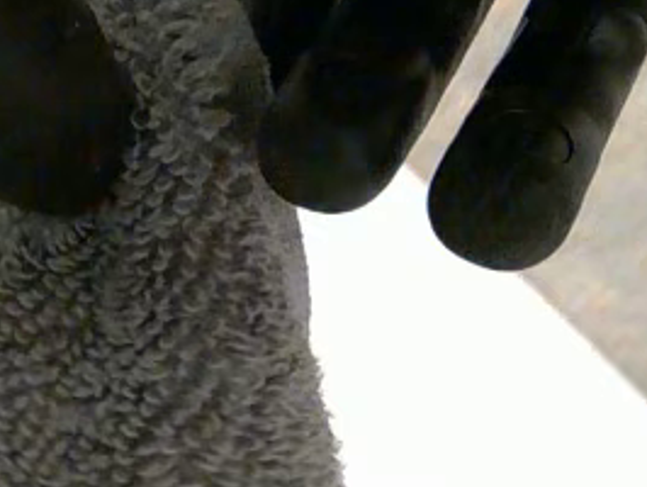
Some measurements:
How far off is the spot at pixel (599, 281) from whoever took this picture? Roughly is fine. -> It's 663 millimetres away.
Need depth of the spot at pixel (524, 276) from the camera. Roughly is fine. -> Depth: 702 millimetres.
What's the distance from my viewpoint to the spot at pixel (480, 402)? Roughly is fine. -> 524 millimetres from the camera.
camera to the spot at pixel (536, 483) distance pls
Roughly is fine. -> It's roughly 488 millimetres from the lens.
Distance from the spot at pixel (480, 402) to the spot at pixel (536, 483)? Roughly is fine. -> Straight line: 54 millimetres.
